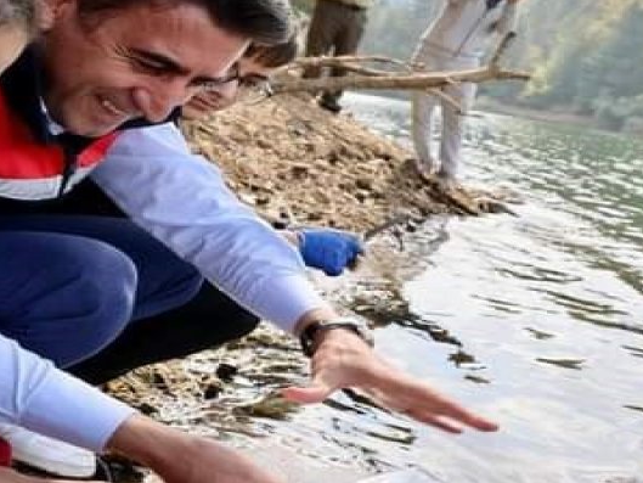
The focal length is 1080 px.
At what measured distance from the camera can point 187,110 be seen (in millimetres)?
2194

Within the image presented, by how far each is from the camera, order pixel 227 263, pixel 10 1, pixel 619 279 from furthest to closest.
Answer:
1. pixel 619 279
2. pixel 227 263
3. pixel 10 1

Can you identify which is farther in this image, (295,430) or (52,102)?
(295,430)

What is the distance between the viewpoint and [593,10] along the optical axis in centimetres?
8040

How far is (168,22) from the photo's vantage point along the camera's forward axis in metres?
1.64

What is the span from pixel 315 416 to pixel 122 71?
1.24m

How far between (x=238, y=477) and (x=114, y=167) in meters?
0.93

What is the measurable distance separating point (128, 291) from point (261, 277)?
0.28 m

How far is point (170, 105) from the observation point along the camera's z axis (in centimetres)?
174

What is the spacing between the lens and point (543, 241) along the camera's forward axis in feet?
23.2

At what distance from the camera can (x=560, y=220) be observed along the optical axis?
844 centimetres

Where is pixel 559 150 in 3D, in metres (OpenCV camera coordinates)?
(4.71, -1.80, 21.51)

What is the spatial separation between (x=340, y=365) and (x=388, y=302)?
2.47 m

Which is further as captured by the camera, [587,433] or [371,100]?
[371,100]

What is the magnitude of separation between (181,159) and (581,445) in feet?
4.78

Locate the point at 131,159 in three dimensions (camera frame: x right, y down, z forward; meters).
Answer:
(-0.37, -0.16, 2.12)

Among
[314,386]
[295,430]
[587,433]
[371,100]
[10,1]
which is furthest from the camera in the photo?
[371,100]

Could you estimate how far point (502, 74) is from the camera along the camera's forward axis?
630 cm

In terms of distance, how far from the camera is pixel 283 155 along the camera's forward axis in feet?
21.5

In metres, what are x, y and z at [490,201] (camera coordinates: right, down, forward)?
(1.31, -0.31, 8.43)

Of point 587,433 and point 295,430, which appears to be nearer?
point 295,430

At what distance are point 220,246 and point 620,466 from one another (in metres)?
1.36

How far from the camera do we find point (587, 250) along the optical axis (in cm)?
696
